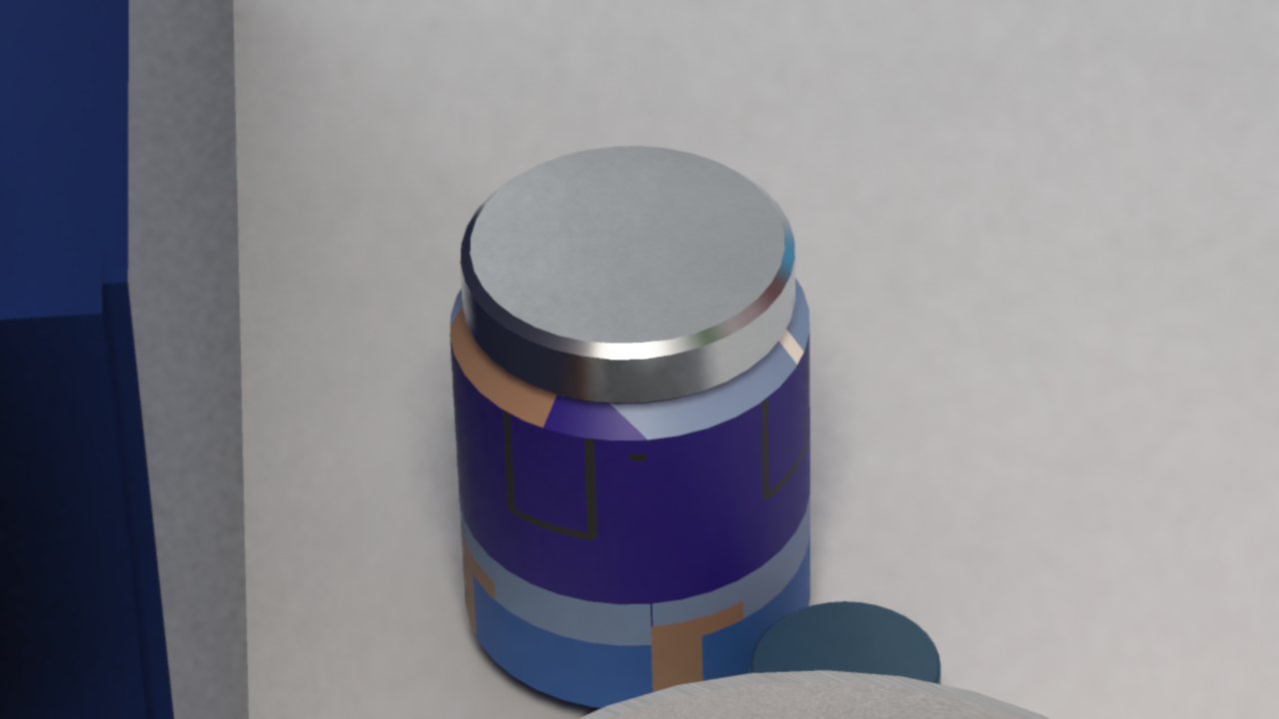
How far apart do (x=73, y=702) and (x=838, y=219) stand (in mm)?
458

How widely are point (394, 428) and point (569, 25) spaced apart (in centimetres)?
14.6

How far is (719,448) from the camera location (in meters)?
1.057

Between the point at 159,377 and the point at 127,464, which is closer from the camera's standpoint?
the point at 127,464

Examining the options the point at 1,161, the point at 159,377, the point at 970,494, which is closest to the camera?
the point at 1,161

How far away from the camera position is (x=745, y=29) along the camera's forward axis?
4.189 ft

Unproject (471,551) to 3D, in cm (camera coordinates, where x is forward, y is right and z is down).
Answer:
(109.9, -3.4, 3.8)

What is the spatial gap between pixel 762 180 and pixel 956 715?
238 mm

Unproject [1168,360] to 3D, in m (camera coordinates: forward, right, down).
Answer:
(1.183, 0.114, 0.000)

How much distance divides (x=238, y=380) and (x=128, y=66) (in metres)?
0.380

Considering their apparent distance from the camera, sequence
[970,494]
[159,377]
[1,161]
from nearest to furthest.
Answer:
[1,161], [159,377], [970,494]

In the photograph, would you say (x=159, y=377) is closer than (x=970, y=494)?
Yes

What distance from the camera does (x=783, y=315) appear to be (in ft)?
3.476

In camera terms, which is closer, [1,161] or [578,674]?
[1,161]

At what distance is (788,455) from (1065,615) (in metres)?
0.081

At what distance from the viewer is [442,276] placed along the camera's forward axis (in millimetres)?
1210

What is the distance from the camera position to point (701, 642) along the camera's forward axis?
3.567 feet

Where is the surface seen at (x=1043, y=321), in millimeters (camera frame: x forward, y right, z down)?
(1194, 88, -8)

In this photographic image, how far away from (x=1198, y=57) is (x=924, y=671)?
0.804 ft

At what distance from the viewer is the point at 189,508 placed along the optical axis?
35.19 inches

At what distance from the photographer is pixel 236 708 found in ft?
3.416

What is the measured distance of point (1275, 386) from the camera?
3.858 feet

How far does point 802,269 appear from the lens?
121.0 cm
